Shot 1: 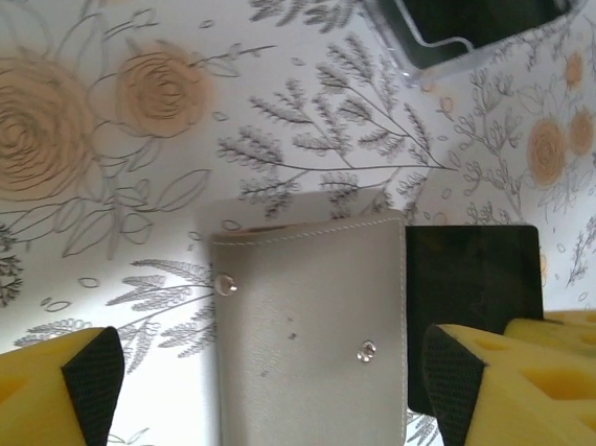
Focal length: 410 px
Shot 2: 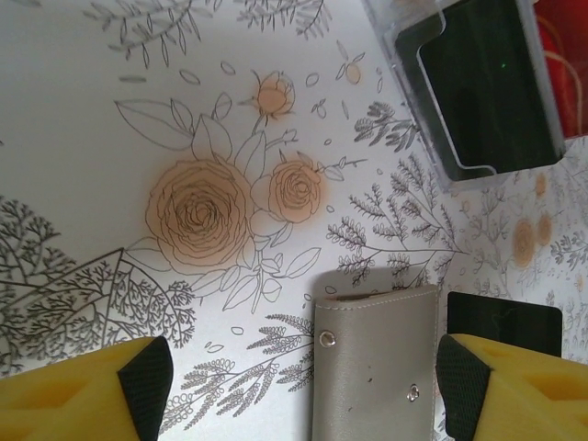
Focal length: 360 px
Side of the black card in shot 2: right.
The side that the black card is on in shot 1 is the right.
